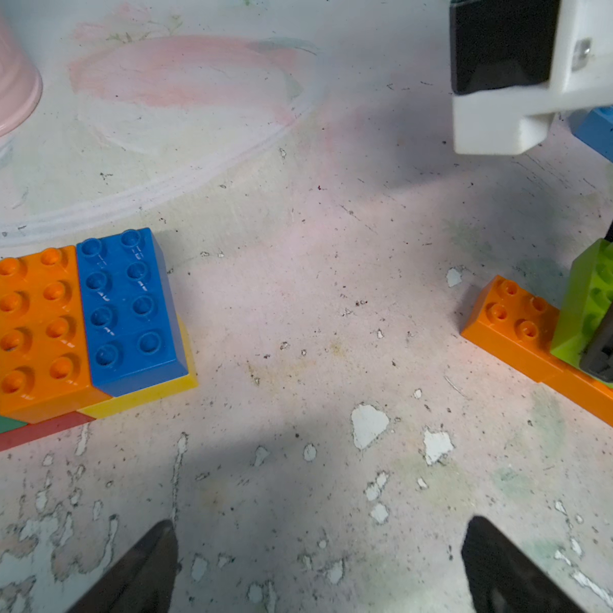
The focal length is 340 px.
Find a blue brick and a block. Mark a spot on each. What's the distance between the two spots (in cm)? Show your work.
Blue brick: pixel (129, 309), depth ≈ 14.2 cm
Block: pixel (47, 388), depth ≈ 12.9 cm
Offset in the image plane ≈ 3.6 cm
Depth offset = 14.2 - 12.9 = 1.3 cm
Distance = √(offset in the image plane² + depth offset²) = √(3.6² + 1.3²) = 3.8 cm
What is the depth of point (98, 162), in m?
0.22
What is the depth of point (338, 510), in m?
0.16
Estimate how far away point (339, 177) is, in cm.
22.6
